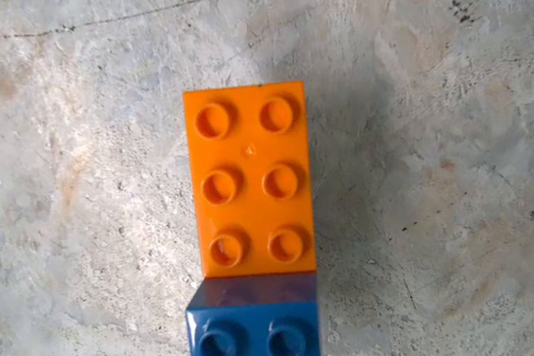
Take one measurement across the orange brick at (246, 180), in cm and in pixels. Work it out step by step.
Physical span ≈ 3.0 cm
Opposite edges: (193, 186), (309, 175)
Span in the image = √((309 - 193)² + (186 - 175)²) = 117 px
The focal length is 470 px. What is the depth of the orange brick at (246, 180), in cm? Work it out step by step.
Distance from the camera = focal length · physical span / span in the image = 470 · 3.0 / 117 = 12.1 cm
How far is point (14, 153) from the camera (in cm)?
18.8
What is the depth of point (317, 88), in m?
0.178
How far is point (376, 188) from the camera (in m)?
0.182
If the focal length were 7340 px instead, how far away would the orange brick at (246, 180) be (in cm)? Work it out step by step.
Distance from the camera = focal length · physical span / span in the image = 7340 · 3.0 / 117 = 188.2 cm
